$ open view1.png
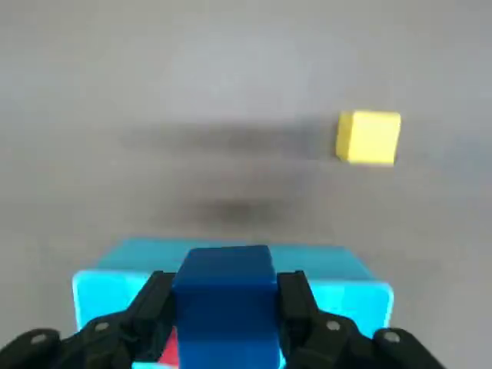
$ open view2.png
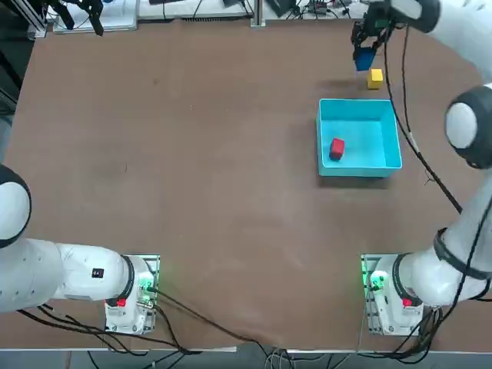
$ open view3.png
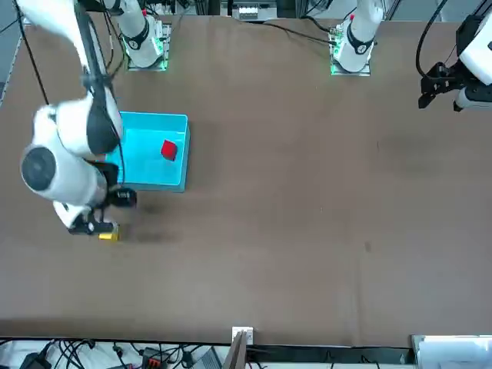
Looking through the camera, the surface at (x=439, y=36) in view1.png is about 0.322 m away.
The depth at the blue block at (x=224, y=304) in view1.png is 0.123 m.
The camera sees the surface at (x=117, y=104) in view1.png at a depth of 0.337 m.
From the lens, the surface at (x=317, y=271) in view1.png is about 0.316 m away.
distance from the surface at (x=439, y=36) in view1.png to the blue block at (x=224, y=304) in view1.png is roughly 0.365 m
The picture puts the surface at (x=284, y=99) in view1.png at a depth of 0.339 m.
